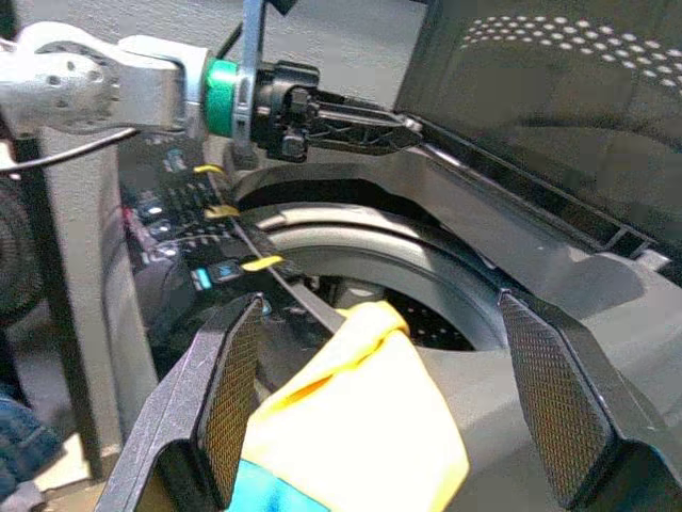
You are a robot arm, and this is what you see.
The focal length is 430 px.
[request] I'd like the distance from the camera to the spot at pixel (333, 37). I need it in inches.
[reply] Around 27.1 inches
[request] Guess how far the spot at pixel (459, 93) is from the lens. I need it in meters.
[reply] Around 0.541 meters
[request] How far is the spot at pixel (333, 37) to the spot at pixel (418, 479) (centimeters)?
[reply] Around 67.7 centimeters
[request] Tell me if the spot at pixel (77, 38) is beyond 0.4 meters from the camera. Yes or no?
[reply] No
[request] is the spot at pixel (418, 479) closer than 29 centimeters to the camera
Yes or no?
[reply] Yes
